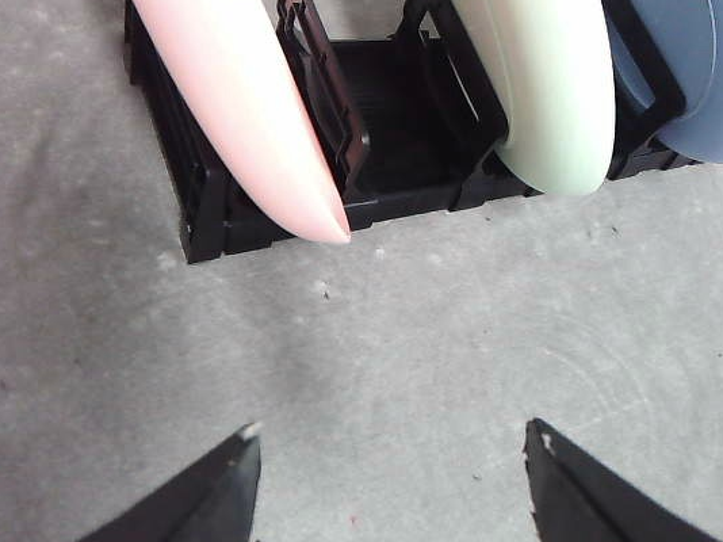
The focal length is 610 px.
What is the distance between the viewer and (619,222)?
0.42 m

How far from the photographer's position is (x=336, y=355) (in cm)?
31.4

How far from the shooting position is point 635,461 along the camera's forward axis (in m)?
0.35

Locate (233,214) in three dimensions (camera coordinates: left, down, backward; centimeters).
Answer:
(6.1, -2.7, -29.9)

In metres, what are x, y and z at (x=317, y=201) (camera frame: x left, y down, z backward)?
(0.015, -0.024, -0.217)

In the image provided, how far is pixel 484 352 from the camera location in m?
0.34

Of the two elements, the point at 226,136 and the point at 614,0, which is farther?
the point at 614,0

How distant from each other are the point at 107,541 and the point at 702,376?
0.40 m

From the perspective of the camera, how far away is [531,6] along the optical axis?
0.23 metres

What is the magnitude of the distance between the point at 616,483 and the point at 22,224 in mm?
282

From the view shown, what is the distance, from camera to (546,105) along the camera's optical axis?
0.25 m

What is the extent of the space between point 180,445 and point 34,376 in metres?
0.07

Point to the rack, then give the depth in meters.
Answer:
[385,115], 0.378 meters

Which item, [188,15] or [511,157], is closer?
[188,15]

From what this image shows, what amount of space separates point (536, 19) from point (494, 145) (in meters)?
0.09

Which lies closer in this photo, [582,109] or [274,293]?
[582,109]

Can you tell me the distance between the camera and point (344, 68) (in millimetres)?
380

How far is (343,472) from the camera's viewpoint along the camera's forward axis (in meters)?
0.29
